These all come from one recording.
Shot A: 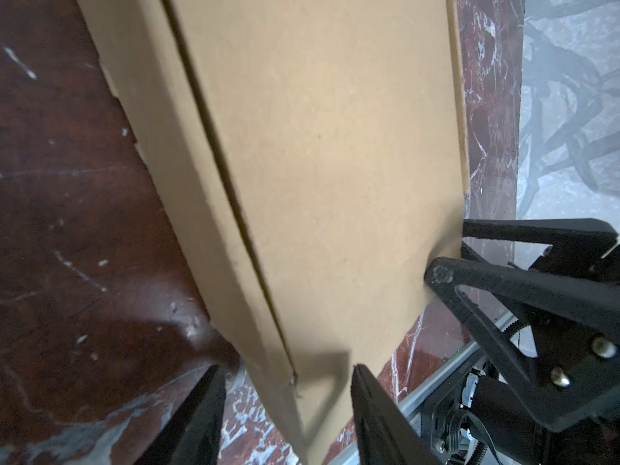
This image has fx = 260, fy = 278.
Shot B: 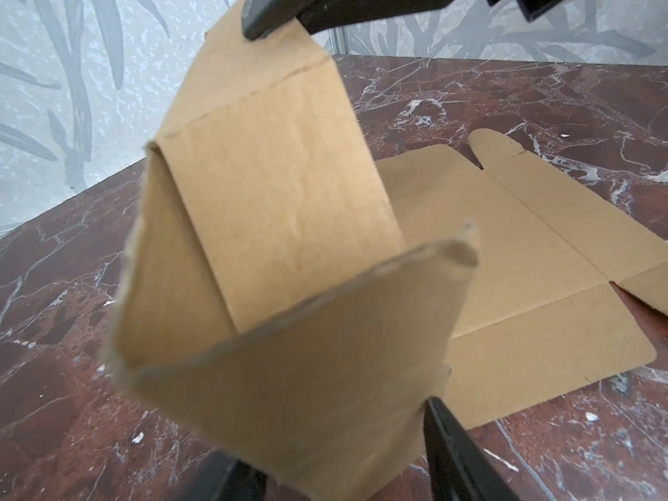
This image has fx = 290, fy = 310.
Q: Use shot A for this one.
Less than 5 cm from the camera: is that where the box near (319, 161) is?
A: no
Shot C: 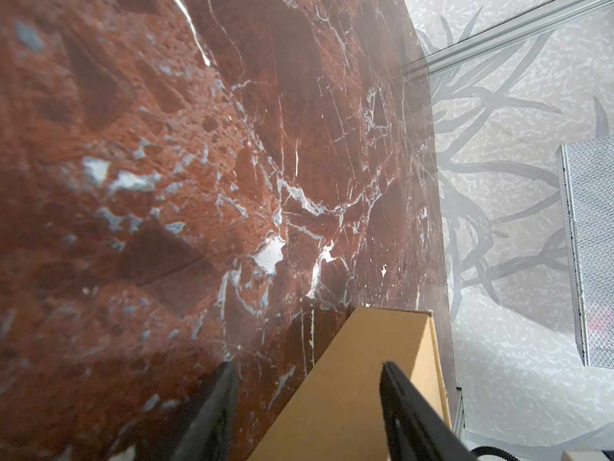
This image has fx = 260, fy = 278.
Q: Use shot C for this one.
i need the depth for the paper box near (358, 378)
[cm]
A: 12.4 cm
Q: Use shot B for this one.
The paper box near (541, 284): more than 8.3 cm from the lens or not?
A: yes
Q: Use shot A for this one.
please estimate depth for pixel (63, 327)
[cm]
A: 7.5 cm
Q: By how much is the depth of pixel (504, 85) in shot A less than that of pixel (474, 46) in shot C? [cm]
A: 15.5 cm
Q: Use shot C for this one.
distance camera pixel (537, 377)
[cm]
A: 53.1 cm
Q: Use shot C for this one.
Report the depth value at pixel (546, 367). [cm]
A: 52.3 cm
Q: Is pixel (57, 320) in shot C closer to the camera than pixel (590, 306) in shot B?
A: yes
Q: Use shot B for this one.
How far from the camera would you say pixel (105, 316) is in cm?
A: 26.4 cm
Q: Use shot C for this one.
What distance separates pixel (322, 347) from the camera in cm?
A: 15.3 cm
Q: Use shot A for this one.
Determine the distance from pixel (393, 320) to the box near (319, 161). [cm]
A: 7.8 cm
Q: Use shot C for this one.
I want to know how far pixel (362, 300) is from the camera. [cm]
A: 20.3 cm
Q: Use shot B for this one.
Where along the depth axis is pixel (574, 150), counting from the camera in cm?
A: 27.0 cm
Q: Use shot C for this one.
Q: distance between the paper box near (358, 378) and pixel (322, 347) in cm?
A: 3.3 cm
